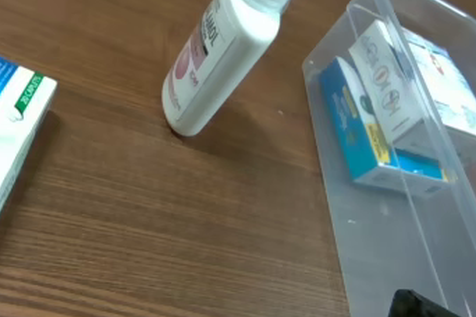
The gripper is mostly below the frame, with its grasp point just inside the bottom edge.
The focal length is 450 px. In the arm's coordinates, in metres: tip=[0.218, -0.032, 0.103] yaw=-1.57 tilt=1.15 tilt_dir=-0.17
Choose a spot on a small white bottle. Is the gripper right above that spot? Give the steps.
Small white bottle: pixel (234, 34)
Going straight down, the gripper lands: below the picture
Gap right in the picture ≈ 0.047 m
Gap up in the picture ≈ 0.159 m
Picture right, in the arm's axes = (cos(yaw), sin(yaw)) = (cos(-1.57), sin(-1.57)) = (0.001, -1.000)
Picture up, in the arm's axes = (-sin(yaw), cos(yaw)) = (1.000, 0.001)
Move = gap right × picture right + gap up × picture up = 0.047 × (0.001, -1.000) + 0.159 × (1.000, 0.001) = (0.159, -0.047) m
Target = tip + move = (0.218, -0.032) + (0.159, -0.047) = (0.377, -0.079) m
Distance to move = √(0.159² + (-0.047)²) = 0.166 m
Lined up (within 0.02 m)? 0.166 ≥ 0.02, so no
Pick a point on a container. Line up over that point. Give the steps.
Container: pixel (447, 253)
Going straight down, the gripper lands: below the picture
Gap right in the picture ≈ 0.168 m
Gap up in the picture ≈ 0.066 m
Picture right, in the arm's axes = (cos(yaw), sin(yaw)) = (cos(-1.57), sin(-1.57)) = (0.001, -1.000)
Picture up, in the arm's axes = (-sin(yaw), cos(yaw)) = (1.000, 0.001)
Move = gap right × picture right + gap up × picture up = 0.168 × (0.001, -1.000) + 0.066 × (1.000, 0.001) = (0.066, -0.168) m
Target = tip + move = (0.218, -0.032) + (0.066, -0.168) = (0.284, -0.200) m
Distance to move = √(0.066² + (-0.168)²) = 0.180 m
Lined up before moving (within 0.02 m)? 0.180 ≥ 0.02, so no
